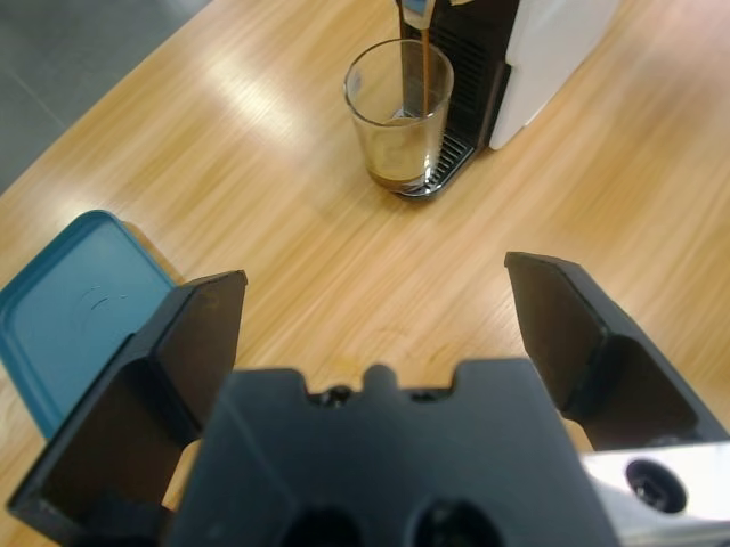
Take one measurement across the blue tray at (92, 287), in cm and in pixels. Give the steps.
Actual span ≈ 17.6 cm
Edge pixels: (12, 380), (131, 235)
Span in the image = sqrt((131 - 12)^2 + (380 - 235)^2) = 188 px
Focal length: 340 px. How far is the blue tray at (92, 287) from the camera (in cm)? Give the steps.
Distance from the camera = focal length * actual span / span in the image = 340 * 17.6 / 188 = 31.8 cm
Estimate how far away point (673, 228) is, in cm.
28.3
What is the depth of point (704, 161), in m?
0.29
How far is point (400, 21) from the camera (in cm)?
24.0
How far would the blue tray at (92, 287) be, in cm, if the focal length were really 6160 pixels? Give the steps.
Distance from the camera = focal length * actual span / span in the image = 6160 * 17.6 / 188 = 576.7 cm
